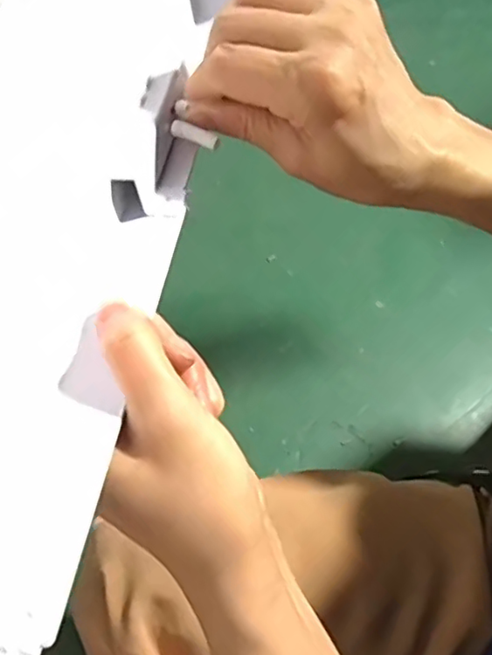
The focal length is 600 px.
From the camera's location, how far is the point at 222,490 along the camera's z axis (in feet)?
0.660

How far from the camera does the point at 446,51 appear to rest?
4.541 feet

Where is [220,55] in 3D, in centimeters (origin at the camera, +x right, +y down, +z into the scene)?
(-1.0, -10.9, 23.9)

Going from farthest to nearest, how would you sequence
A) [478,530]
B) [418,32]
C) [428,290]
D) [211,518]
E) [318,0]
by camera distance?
[418,32]
[428,290]
[478,530]
[318,0]
[211,518]

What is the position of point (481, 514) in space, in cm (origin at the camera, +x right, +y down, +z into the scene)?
(16.3, 13.0, 42.3)

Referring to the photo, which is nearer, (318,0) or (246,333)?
(318,0)

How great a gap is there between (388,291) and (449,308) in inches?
4.34

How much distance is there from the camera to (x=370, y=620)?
1.206 feet

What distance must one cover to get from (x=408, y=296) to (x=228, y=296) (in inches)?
12.83

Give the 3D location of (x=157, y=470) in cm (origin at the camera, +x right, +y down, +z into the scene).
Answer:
(-2.9, 4.7, 19.6)

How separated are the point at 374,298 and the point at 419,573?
0.750 meters

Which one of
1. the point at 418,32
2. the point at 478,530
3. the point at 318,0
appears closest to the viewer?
the point at 318,0

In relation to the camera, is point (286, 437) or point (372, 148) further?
point (286, 437)

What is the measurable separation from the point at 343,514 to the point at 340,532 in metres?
0.017

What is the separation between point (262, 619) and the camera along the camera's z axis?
8.28 inches

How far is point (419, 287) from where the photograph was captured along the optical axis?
1.081 metres

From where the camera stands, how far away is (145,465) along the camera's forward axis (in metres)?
0.197

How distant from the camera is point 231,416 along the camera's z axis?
0.978 metres

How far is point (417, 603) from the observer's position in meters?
0.375

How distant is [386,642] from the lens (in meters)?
0.367

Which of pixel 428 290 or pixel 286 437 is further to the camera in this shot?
pixel 428 290

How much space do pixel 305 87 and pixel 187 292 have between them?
2.633 ft

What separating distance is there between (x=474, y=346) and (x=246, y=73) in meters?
0.937
